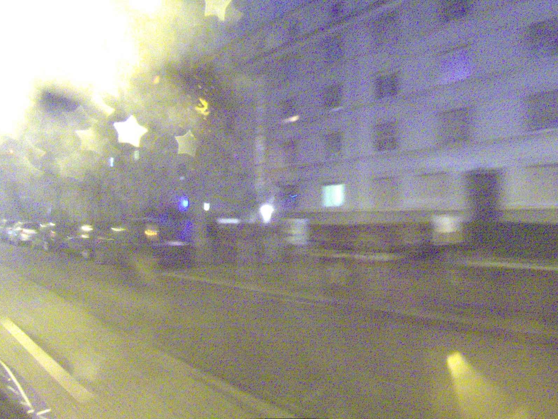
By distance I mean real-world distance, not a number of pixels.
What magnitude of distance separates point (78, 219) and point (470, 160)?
179 ft

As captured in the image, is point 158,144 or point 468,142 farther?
point 158,144

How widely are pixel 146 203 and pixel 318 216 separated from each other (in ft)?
80.5

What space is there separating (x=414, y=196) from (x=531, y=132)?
5695 millimetres

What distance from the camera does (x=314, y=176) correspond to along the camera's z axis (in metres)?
22.8

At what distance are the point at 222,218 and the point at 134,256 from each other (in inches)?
743

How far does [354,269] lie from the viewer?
34.0 feet

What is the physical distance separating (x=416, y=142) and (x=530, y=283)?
12070 millimetres

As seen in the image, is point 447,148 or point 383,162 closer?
point 447,148

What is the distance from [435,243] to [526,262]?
5982mm

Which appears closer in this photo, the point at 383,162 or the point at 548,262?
the point at 548,262

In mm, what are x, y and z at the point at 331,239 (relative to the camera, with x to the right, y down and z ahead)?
(1954, 1086, 12912)

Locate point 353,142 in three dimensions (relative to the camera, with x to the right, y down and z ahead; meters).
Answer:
(4.50, -3.91, 20.74)

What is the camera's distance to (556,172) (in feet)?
46.4

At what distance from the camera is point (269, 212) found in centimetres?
2552

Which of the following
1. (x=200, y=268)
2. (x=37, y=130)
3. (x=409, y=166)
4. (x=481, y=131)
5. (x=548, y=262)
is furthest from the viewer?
(x=37, y=130)

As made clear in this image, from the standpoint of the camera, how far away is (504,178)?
50.1 feet

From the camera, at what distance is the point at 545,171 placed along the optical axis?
1438cm

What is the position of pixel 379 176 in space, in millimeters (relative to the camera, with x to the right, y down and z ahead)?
(5684, -1817, 19514)

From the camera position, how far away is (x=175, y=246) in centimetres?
1054

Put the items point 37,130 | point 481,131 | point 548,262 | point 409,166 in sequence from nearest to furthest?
1. point 548,262
2. point 481,131
3. point 409,166
4. point 37,130

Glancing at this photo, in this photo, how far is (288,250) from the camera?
15.8 metres

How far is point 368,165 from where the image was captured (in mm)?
20017
